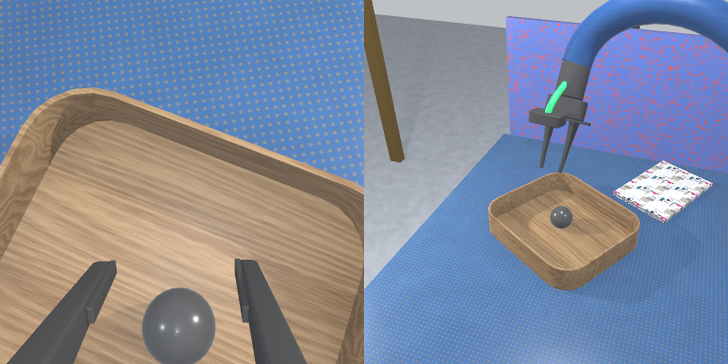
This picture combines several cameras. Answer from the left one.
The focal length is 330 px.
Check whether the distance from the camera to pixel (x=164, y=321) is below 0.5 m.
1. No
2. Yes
2. Yes
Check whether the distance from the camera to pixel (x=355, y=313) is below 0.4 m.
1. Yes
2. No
1. Yes
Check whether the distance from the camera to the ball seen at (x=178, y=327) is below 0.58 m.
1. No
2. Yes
2. Yes
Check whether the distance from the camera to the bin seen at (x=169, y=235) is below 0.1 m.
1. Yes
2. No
2. No
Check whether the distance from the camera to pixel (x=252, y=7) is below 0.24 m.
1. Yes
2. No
2. No
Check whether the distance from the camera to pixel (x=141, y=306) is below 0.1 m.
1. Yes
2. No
2. No
